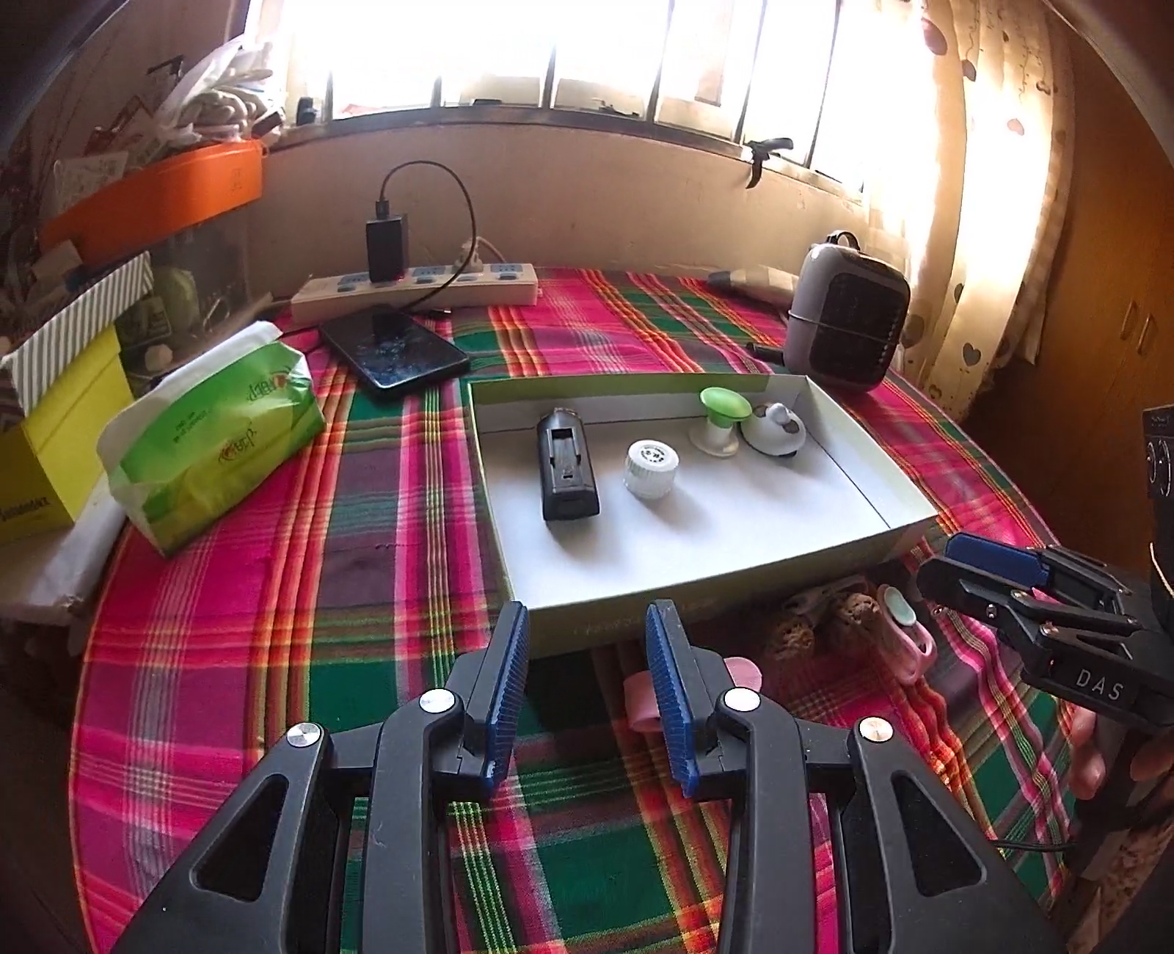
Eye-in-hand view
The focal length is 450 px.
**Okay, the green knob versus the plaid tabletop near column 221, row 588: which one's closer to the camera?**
the plaid tabletop

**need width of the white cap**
approximately 2.7 cm

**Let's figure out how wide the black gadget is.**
approximately 2.5 cm

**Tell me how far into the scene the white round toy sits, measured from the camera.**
approximately 27.1 cm

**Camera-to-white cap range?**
approximately 22.4 cm

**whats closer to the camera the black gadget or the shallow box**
the shallow box

